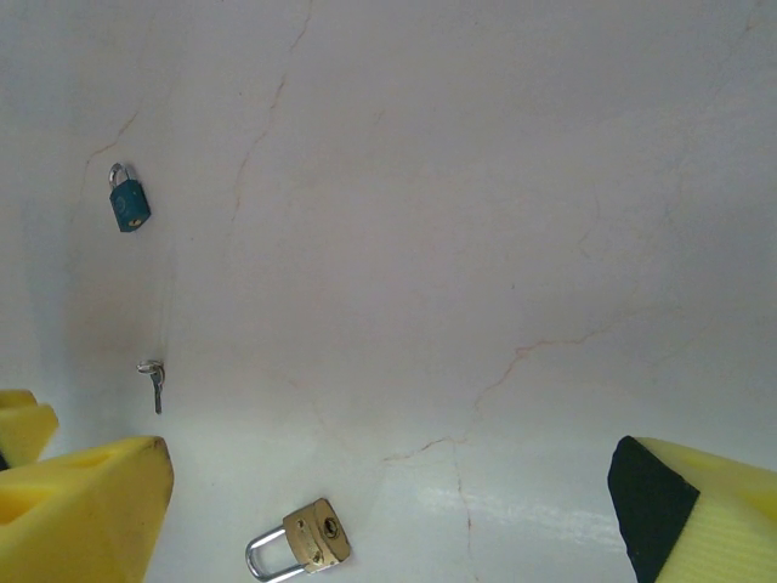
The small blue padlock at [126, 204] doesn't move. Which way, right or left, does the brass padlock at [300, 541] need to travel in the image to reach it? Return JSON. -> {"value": "left"}
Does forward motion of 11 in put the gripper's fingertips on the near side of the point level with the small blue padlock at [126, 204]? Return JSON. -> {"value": false}
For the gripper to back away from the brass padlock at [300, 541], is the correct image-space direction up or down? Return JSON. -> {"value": "up"}
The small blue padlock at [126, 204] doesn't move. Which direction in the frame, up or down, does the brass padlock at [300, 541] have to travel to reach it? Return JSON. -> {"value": "up"}
